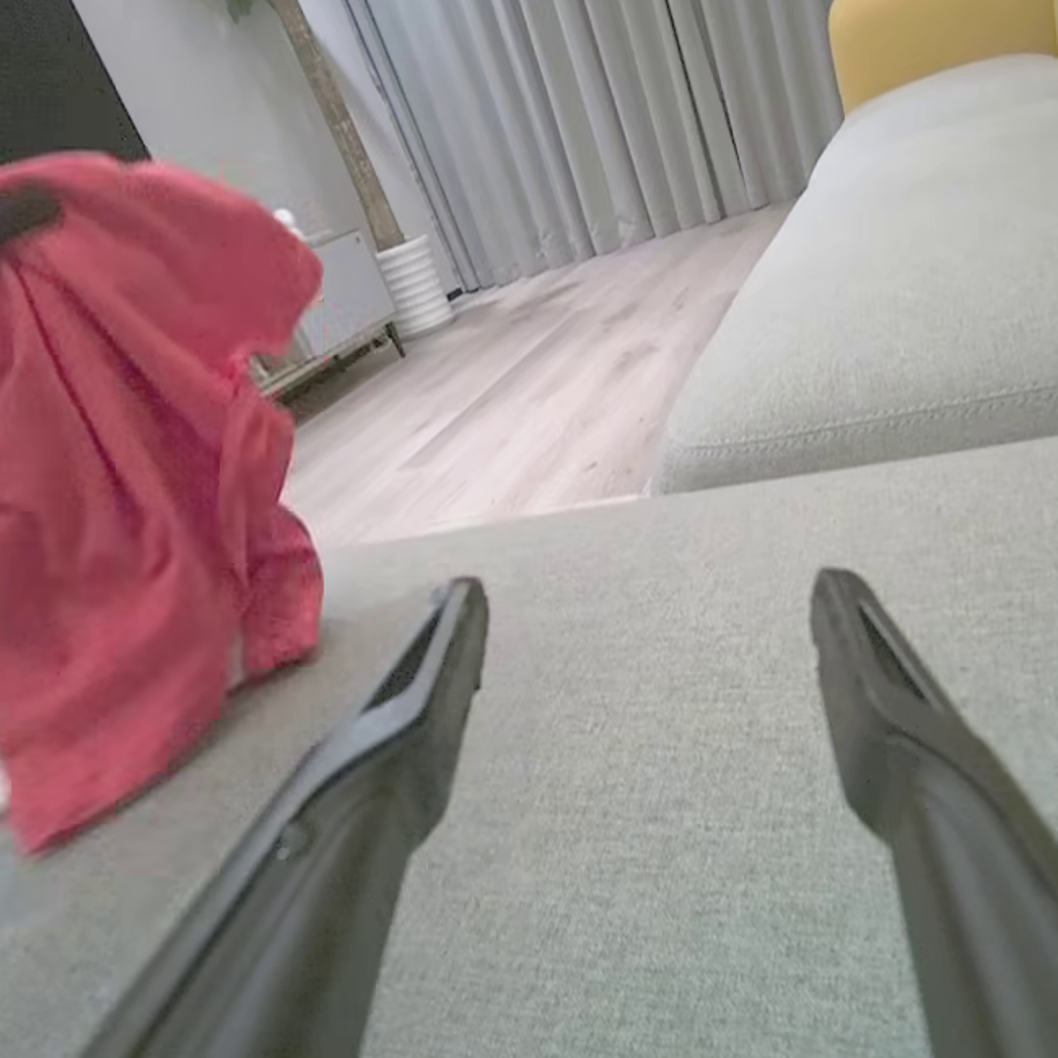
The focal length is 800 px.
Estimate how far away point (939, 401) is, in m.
0.490
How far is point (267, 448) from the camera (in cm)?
33.4
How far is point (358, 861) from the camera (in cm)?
7.0
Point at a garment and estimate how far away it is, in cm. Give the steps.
Location: (98, 489)
Opposite edges: (109, 157), (109, 813)
Size in the image = 813 - 157 = 656 px
Real size ≈ 25.4 cm
Depth = focal length * real size / size in the image = 800 * 25.4 / 656 = 31.0 cm
